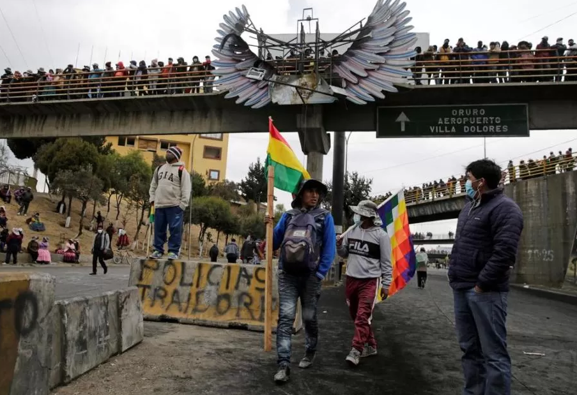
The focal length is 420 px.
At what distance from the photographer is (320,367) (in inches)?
167

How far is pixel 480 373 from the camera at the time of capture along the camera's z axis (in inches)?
127

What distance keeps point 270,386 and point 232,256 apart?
14.8 meters

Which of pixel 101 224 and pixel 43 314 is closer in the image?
pixel 43 314

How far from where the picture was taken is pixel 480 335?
3.09 meters

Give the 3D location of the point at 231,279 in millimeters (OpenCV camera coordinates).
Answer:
(-806, 1170, 6025)

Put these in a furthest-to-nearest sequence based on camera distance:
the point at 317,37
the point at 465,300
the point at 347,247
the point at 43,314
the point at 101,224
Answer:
1. the point at 101,224
2. the point at 317,37
3. the point at 347,247
4. the point at 465,300
5. the point at 43,314

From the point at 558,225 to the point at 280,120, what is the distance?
1339cm

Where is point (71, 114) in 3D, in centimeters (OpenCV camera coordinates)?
(-924, -353, 1807)

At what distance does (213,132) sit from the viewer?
53.9ft

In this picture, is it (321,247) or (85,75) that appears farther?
(85,75)

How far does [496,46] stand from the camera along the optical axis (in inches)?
580

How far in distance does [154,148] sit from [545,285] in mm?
55858

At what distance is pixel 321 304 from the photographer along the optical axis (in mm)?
9914

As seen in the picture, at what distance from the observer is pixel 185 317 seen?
5.95 m

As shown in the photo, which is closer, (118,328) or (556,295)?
(118,328)

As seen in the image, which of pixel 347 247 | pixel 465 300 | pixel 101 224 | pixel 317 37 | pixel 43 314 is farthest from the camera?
pixel 101 224

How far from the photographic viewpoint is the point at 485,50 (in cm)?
1477

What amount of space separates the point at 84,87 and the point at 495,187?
18396 mm

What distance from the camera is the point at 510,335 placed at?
252 inches

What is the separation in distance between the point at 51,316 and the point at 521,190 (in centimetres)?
2320

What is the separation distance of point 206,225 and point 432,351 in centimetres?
4043

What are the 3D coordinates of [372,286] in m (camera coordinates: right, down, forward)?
(0.91, 0.98, 4.63)
